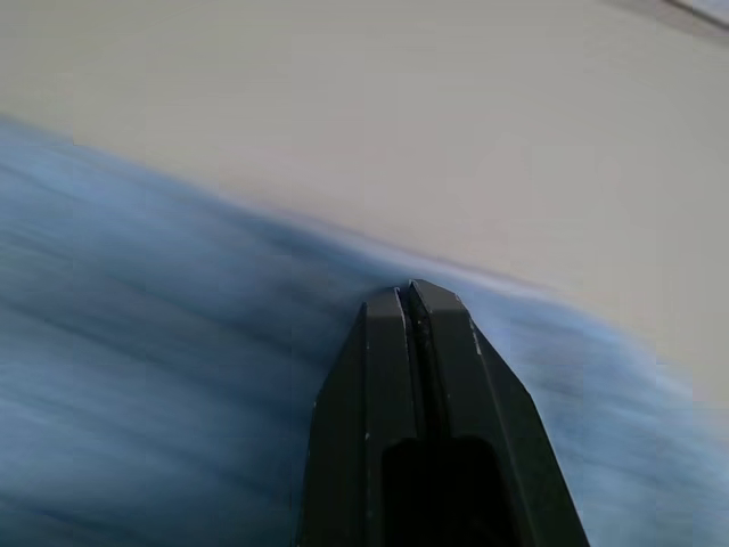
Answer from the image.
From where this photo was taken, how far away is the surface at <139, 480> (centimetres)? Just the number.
7.6
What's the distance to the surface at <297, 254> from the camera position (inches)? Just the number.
4.1
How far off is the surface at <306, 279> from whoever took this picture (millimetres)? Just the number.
101
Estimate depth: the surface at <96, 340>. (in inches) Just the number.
3.5
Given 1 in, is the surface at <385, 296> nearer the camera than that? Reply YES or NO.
NO
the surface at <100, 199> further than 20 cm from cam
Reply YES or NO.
NO
